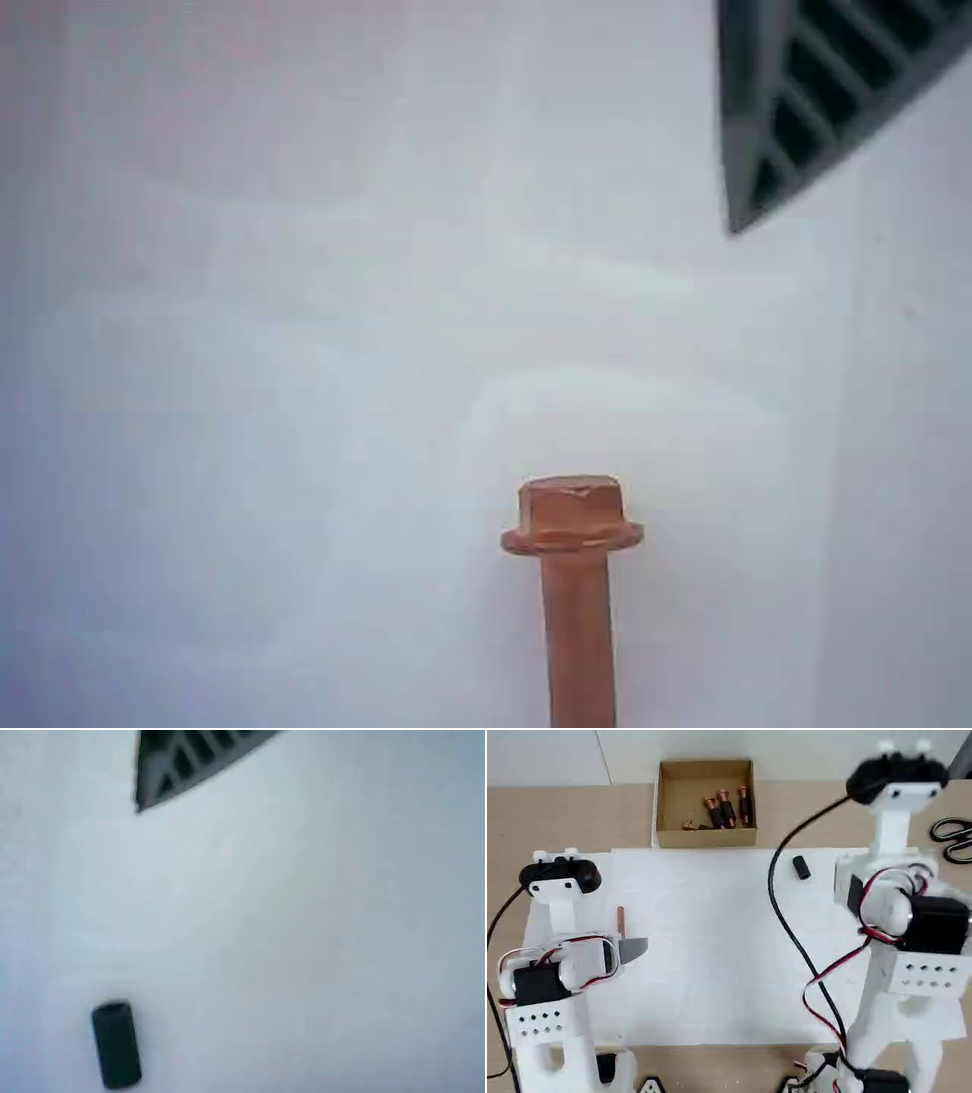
Estimate the camera's range to the spot at x=969, y=366. A rough figure will do. Write numbers in words.
twenty-two centimetres
